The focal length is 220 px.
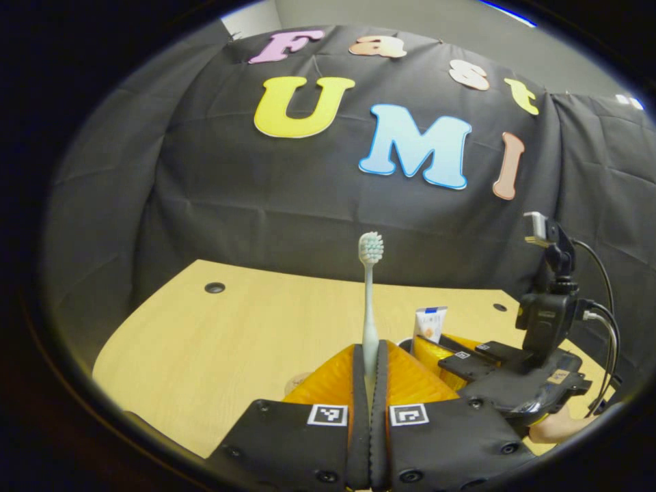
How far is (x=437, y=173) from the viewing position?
699 mm

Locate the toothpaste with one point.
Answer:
[428,322]

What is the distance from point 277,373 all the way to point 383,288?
0.493 metres

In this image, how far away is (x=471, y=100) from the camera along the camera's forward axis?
23.27 inches

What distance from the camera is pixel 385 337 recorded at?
43.2 centimetres

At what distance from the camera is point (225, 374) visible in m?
0.273

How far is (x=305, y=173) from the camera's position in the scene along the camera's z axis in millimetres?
746

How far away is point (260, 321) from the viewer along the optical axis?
17.50 inches

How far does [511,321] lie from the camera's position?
1.523 ft

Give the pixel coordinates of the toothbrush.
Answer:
(367, 300)

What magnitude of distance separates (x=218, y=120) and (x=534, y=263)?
1695mm

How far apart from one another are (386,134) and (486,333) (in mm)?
824

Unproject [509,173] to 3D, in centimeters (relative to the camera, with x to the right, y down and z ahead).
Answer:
(76.7, -37.4, 64.4)

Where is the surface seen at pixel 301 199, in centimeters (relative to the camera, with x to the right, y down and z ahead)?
(-10.2, -18.8, 76.5)

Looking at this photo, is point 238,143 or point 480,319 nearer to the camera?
point 480,319

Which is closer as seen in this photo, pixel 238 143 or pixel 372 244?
pixel 372 244

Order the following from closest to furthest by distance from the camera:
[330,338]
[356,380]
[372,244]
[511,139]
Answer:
[356,380], [372,244], [330,338], [511,139]

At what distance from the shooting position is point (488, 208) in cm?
69.7

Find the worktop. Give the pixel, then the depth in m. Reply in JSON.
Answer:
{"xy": [219, 342], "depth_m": 0.348}

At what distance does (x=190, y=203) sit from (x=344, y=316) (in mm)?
789
